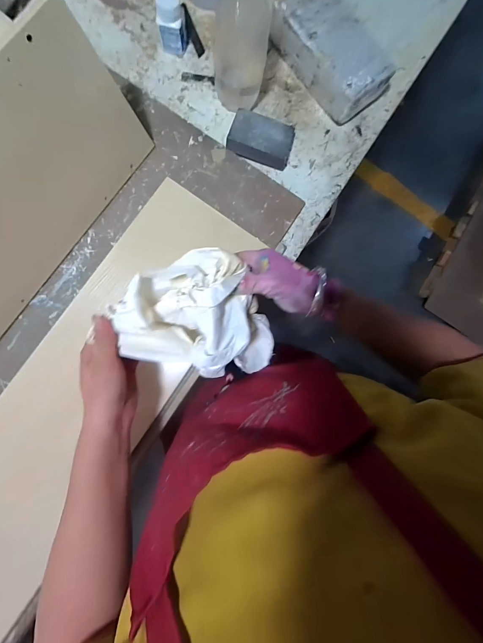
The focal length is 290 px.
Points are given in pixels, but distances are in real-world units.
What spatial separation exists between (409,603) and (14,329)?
1.732ft

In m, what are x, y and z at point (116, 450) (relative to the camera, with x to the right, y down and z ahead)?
(-0.135, 0.136, 0.329)

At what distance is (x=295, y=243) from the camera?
1.583 ft

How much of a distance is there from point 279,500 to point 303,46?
619mm

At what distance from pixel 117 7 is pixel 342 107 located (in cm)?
42.6

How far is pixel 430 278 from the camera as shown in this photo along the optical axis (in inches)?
55.03

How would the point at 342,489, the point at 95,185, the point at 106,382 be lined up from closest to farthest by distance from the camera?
the point at 342,489, the point at 106,382, the point at 95,185

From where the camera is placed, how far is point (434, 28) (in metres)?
0.51

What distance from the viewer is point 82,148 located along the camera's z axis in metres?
0.37

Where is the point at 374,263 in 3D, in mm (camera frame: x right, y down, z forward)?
(651, -298, 1370)

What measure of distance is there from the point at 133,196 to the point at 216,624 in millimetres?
491

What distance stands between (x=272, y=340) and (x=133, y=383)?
0.600ft

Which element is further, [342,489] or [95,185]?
[95,185]

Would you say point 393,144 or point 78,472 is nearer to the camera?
point 78,472

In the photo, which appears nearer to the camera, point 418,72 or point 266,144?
point 266,144

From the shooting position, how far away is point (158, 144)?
0.45 meters

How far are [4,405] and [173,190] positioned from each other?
405 millimetres

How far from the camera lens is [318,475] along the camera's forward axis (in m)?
0.21

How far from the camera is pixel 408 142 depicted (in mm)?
1607

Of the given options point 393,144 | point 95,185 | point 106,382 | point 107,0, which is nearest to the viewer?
point 106,382

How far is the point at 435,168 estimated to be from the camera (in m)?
1.51

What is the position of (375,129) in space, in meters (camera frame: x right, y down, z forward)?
(0.246, -0.355, 0.492)

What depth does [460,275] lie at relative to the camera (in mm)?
1299
